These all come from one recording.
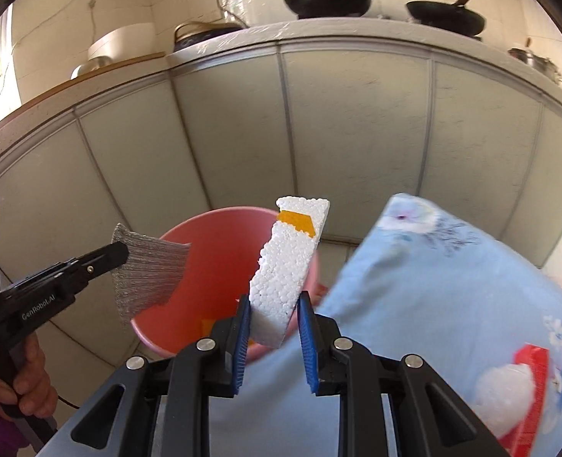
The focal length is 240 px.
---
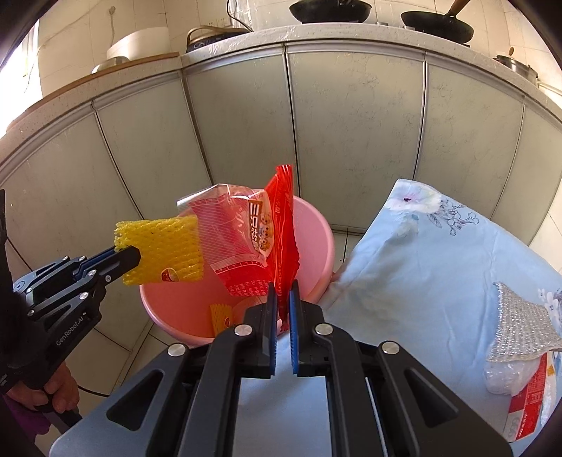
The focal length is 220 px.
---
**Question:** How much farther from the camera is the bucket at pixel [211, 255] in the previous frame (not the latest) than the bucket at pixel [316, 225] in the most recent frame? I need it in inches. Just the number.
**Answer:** 4.3

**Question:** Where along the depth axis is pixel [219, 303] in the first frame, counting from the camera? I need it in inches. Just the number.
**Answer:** 15.4

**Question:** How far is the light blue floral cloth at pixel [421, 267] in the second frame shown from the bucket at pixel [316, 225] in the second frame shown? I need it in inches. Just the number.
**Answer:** 5.0

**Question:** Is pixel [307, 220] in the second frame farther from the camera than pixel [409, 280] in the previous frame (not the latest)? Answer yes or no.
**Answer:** yes

